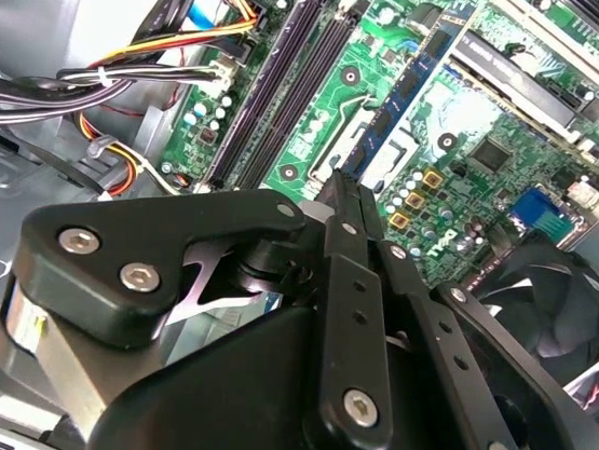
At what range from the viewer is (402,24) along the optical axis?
0.242 meters

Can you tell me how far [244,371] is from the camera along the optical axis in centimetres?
7.1

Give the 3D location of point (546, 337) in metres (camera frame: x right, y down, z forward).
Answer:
(0.122, 0.055, 0.204)

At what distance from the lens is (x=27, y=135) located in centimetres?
23.1

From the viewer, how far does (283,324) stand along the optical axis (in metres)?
0.085

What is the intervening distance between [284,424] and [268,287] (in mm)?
50

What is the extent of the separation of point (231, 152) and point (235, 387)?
0.752ft

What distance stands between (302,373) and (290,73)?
0.217 metres

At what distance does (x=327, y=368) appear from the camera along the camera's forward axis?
67 millimetres

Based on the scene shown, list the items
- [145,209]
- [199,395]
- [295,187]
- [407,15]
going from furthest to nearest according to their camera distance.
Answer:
[295,187] → [407,15] → [145,209] → [199,395]

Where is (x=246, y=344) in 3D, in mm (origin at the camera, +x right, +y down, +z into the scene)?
(-9, 21, 76)

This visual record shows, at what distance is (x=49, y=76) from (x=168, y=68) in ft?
0.408

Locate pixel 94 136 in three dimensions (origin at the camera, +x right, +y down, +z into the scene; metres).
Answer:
(-0.128, -0.055, 0.270)

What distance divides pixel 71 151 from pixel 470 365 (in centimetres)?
26.8

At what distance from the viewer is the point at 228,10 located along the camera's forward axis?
22.1cm

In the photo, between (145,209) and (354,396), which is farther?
(145,209)

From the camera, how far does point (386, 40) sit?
0.812ft

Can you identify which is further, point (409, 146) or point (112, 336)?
point (409, 146)

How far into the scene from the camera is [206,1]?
0.216m

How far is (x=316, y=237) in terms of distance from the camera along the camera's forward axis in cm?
12.0

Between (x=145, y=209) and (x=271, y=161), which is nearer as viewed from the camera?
(x=145, y=209)

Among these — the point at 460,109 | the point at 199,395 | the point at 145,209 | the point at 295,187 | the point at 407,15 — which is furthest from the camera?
the point at 295,187

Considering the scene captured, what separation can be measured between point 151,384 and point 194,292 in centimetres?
3.7
